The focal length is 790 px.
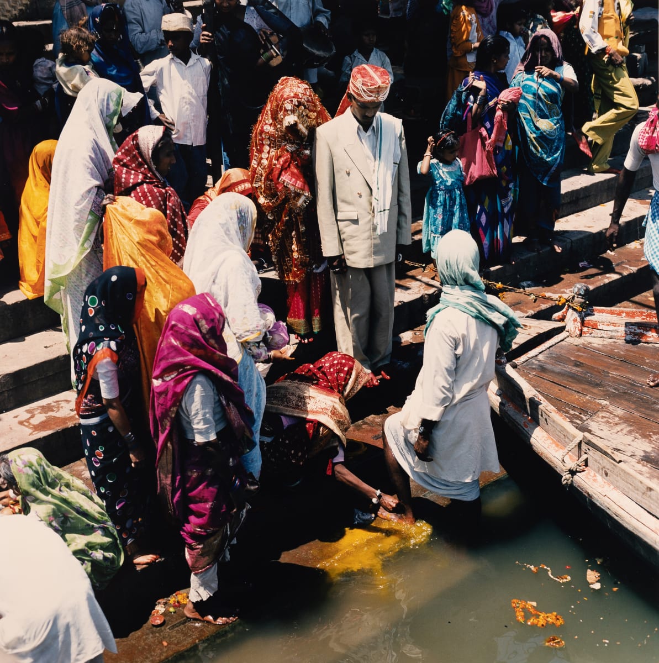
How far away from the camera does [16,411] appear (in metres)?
5.50

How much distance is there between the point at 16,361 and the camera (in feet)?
18.5

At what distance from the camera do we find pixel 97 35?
6258 mm

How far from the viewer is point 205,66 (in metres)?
6.85

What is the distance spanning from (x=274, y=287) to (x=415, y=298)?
130 centimetres

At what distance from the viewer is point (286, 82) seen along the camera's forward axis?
5961 millimetres

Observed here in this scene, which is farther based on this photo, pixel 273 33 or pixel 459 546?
pixel 273 33

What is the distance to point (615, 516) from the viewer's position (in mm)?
4637

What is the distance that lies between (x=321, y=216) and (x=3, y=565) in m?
3.56

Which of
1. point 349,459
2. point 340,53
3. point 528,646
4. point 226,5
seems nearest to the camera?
point 528,646

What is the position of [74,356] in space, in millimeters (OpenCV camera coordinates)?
(-1374, 136, 4238)

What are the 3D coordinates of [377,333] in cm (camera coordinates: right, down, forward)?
(39, 2, 639)

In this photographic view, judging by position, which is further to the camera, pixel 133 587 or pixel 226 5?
pixel 226 5

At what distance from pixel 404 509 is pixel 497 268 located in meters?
3.39

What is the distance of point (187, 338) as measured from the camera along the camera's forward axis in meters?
3.91

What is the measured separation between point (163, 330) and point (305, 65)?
173 inches

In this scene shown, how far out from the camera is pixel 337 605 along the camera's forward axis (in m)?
4.74

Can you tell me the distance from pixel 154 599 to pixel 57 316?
256cm

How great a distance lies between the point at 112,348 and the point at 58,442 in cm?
148

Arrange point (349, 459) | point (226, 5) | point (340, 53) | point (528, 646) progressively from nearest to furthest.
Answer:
point (528, 646), point (349, 459), point (226, 5), point (340, 53)

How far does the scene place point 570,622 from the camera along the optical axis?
4590 millimetres

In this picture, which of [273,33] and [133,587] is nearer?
[133,587]

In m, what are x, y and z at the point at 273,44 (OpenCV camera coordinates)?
(-0.50, -2.57, 7.05)
